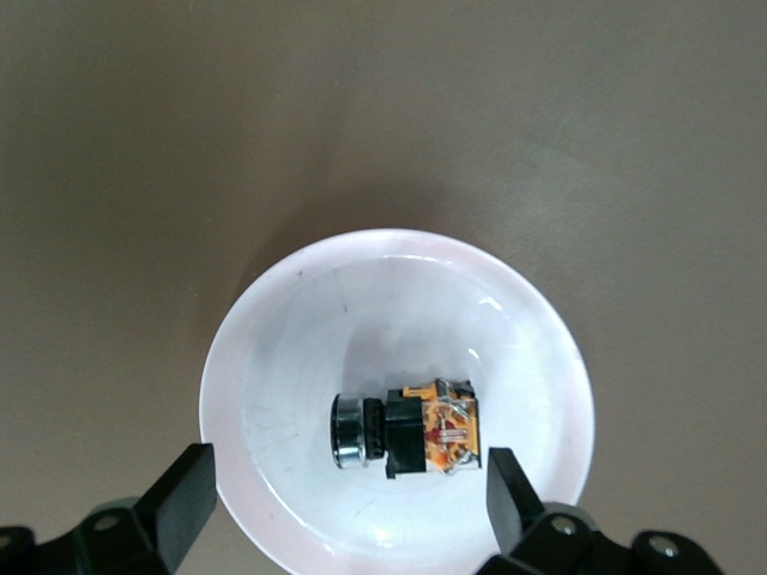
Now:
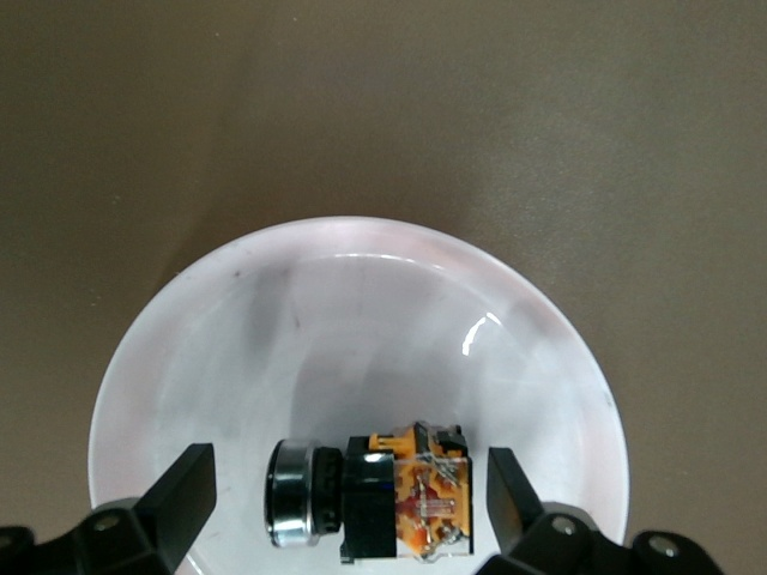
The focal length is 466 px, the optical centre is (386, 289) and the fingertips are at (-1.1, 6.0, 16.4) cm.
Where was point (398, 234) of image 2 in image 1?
[419, 239]
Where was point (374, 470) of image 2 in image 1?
[408, 411]
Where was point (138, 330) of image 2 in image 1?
[231, 318]
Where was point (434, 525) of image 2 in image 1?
[452, 448]
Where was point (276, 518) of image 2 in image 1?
[340, 445]
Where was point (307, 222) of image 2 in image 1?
[351, 234]
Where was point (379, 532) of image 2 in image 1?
[413, 454]
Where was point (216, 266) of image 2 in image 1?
[285, 269]
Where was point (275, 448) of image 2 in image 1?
[334, 399]
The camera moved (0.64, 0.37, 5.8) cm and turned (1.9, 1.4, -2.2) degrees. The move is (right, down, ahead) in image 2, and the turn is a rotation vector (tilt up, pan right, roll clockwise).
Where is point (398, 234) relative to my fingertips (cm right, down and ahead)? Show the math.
In image 1: (419, 239)
Lens distortion: small
Corrected for the turn = (419, 239) rotated by (-1.9, -1.4, 2.2) degrees = (409, 256)
Parallax in y = 256 - 234 = 22 px
Pixels from centre = 256 - 289 = -33 px
Depth = (focal length * move down - pixels from centre * move ahead) / parallax = (466 * 0.37 - (-33) * 5.8) / 22 = (172.42 - (-191.4)) / 22 = 363.82 / 22 = 16.5 cm
Right of the camera = (x - centre x) * depth / focal length = (398 - 386) * 16.5 / 466 = 0.4 cm
Down from the camera = (y - centre y) * depth / focal length = (234 - 289) * 16.5 / 466 = -1.9 cm
From the fingertips = (right, down, depth) - fingertips = (0.4, -1.9, 16.5) - (-1.1, 6.0, 16.4) = (1.5, -7.9, 0.1) cm
Between the fingers? no
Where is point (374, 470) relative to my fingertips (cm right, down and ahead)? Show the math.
In image 1: (408, 411)
Lens distortion: small
Corrected for the turn = (408, 411) rotated by (-1.9, -1.4, 2.2) degrees = (392, 428)
Parallax in y = 428 - 470 = -42 px
Pixels from centre = 428 - 289 = 139 px
Depth = (focal length * move down - pixels from centre * move ahead) / parallax = (466 * 0.37 - 139 * 5.8) / (-42) = (172.42 - 806.2) / (-42) = -633.78 / (-42) = 15.1 cm
Right of the camera = (x - centre x) * depth / focal length = (374 - 386) * 15.1 / 466 = -0.4 cm
Down from the camera = (y - centre y) * depth / focal length = (470 - 289) * 15.1 / 466 = 5.9 cm
From the fingertips = (right, down, depth) - fingertips = (-0.4, 5.9, 15.1) - (-1.1, 6.0, 16.4) = (0.7, -0.1, -1.3) cm
Between the fingers? yes
